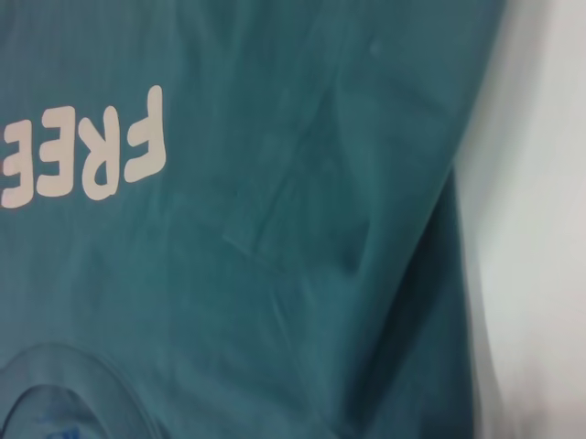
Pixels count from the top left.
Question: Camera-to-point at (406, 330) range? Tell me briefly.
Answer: Close to 21.1 cm.

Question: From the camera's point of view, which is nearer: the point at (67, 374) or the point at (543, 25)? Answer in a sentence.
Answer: The point at (543, 25) is closer to the camera.

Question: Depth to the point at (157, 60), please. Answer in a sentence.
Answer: I'd estimate 29.4 cm.

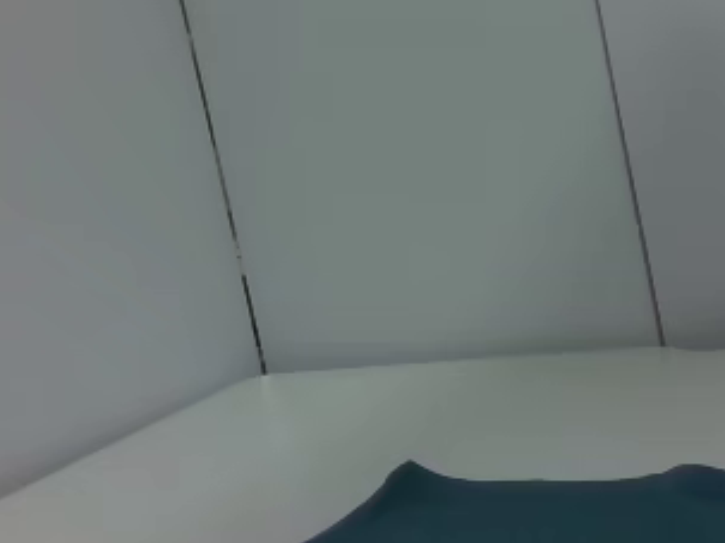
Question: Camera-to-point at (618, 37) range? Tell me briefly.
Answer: Close to 103.4 cm.

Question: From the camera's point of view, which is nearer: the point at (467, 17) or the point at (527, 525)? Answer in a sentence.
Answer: The point at (527, 525) is closer to the camera.

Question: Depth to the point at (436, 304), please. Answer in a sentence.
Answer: I'd estimate 119.3 cm.

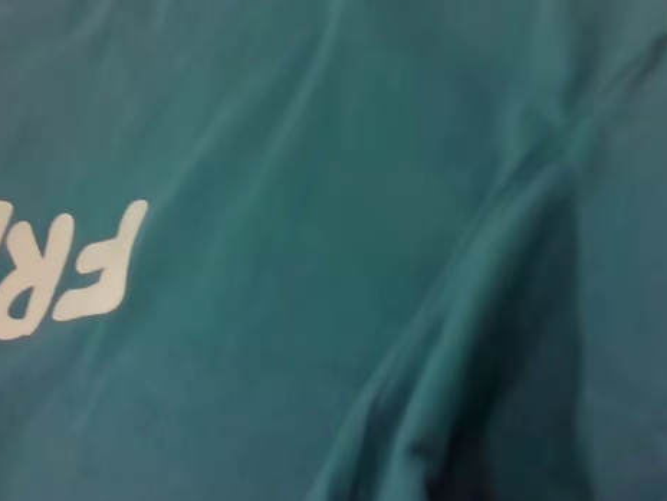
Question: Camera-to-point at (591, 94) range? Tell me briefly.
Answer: Close to 25.1 cm.

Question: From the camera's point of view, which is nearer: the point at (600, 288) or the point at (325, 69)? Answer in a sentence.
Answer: The point at (600, 288) is closer to the camera.

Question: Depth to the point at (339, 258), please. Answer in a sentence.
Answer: I'd estimate 26.9 cm.

